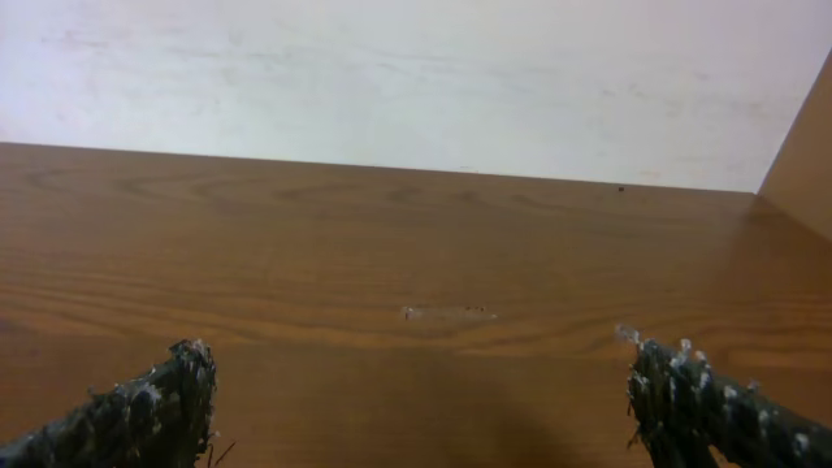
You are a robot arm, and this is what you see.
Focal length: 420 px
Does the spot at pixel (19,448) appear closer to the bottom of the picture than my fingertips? Yes.
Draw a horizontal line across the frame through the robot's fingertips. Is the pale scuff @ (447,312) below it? No.
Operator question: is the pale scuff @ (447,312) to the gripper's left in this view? No.
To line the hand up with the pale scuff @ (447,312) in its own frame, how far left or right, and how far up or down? It's 2.9 cm right and 14.2 cm down in the gripper's frame.
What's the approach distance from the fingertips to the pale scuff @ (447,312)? Something like 22.9 cm.
